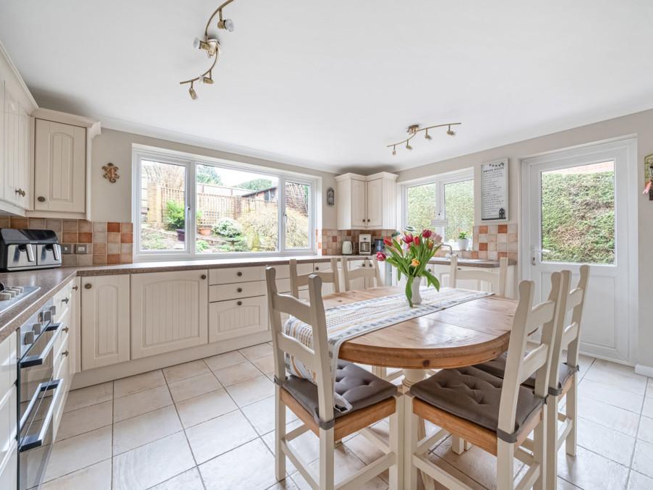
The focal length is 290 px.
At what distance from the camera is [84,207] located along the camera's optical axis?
2386 mm

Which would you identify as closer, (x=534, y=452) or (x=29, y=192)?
(x=534, y=452)

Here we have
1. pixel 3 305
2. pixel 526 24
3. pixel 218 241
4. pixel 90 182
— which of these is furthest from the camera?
pixel 218 241

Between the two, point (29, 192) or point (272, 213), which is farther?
point (272, 213)

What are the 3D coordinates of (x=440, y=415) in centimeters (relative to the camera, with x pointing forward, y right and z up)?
(111, 44, -65)

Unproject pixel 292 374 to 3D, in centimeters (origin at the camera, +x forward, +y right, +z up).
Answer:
(137, -16, -61)

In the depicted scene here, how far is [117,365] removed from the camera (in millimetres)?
2390

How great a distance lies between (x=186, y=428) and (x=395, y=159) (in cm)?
368

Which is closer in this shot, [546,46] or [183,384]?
[546,46]

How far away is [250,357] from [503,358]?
7.10ft

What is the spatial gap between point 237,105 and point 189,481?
8.16ft

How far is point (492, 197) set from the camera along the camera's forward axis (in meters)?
3.25

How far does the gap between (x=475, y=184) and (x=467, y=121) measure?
0.91 metres

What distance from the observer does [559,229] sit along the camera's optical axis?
2909 mm

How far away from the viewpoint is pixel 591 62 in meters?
1.82

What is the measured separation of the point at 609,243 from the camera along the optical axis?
2.63 m

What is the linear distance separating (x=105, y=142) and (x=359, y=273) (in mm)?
2604

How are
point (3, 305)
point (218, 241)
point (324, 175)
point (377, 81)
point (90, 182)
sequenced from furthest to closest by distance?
point (324, 175)
point (218, 241)
point (90, 182)
point (377, 81)
point (3, 305)

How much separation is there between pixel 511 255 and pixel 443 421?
262 cm

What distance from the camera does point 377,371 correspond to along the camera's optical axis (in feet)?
6.26

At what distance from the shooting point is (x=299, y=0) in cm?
137

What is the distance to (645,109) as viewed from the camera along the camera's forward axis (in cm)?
231

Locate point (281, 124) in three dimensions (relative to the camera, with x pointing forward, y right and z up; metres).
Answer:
(2.79, -0.43, 1.15)
